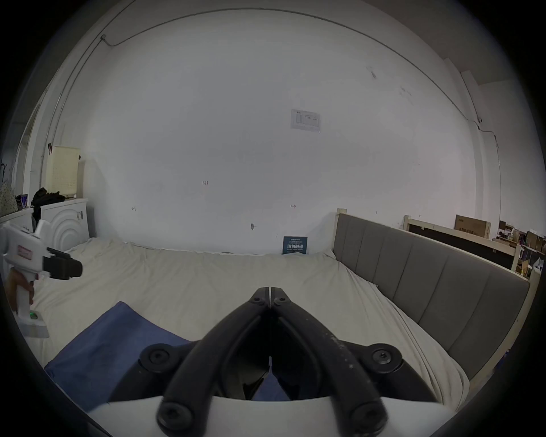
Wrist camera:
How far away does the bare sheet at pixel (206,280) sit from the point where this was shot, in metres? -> Its depth is about 0.649 m.
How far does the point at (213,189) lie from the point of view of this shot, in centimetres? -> I'd estimate 101.9 cm.
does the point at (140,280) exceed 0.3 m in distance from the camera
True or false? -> true
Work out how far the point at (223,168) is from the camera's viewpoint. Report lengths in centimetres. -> About 100.7 cm.
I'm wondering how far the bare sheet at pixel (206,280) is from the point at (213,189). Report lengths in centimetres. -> About 60.9 cm.
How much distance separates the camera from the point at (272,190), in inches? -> It's about 42.1 in away.
